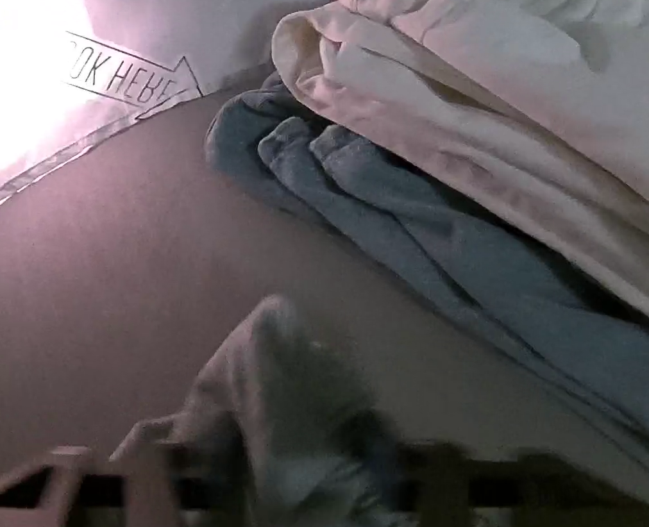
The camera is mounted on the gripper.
<question>So how far away from us is the spot at [440, 383] in this picture? Tell me briefly.</question>
<answer>It's roughly 18.8 centimeters from the lens.</answer>
<question>How much farther from the camera is the spot at [376, 288] than the spot at [580, 410]? Tell me briefly.</question>
<answer>The spot at [376, 288] is 4.9 centimeters farther back.</answer>
<question>Can you measure the spot at [580, 410] to the spot at [415, 18]? Tell me briefly.</question>
<answer>The distance is about 16.4 centimeters.</answer>
<question>What distance separates the spot at [480, 254] from the spot at [376, 288]? Tell me briefly.</question>
<answer>Around 5.8 centimeters.</answer>
<question>The spot at [592, 265] is it farther from camera than the spot at [480, 254]?</question>
<answer>no</answer>
<question>Could you tell me how far apart the spot at [440, 383] and the spot at [592, 265] really are? Tell me briefly.</question>
<answer>Around 7.7 centimeters.</answer>
